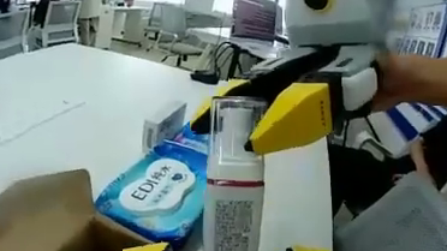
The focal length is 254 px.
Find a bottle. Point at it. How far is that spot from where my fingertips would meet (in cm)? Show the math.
Where the fingertips would meet: at (225, 228), depth ≈ 12.4 cm
Bottle: at (231, 208), depth ≈ 11.0 cm
Ahead = object depth - fingertip depth = 11.0 - 12.4 = -1.4 cm
Right of the fingertips ≈ 0.3 cm
Down from the fingertips ≈ -1.6 cm
Straight-line distance = sqrt(ahead^2 + right^2 + down^2) = sqrt((-1.4)^2 + 0.3^2 + (-1.6)^2) = 2.1 cm
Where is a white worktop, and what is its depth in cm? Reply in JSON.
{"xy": [14, 124], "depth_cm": 37.7}
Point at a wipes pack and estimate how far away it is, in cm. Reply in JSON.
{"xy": [150, 192], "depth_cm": 28.3}
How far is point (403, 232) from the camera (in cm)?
24.3
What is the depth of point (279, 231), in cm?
32.8
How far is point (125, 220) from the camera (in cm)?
24.0
